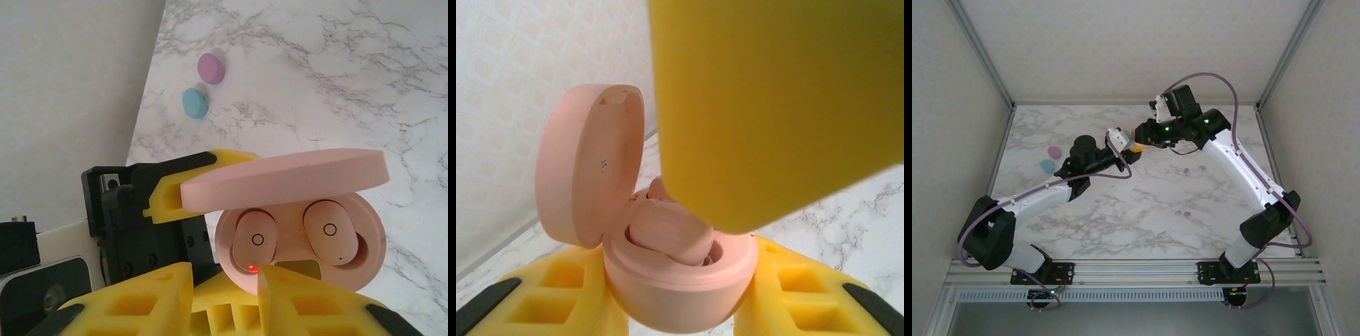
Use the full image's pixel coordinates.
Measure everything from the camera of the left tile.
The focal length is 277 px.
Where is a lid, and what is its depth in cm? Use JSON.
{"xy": [280, 178], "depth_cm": 6.5}
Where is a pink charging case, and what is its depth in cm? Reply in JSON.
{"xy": [367, 245], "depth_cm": 8.9}
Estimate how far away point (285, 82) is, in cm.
41.9
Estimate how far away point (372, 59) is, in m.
0.344
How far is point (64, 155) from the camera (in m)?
0.629
